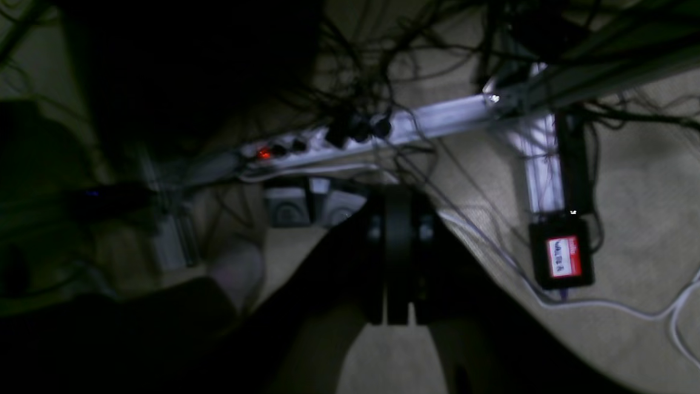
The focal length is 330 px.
Query: Before the grasp: does the red-and-white name sticker fit within a 12 centimetres grip aperture? Reply YES or NO.
Result: YES
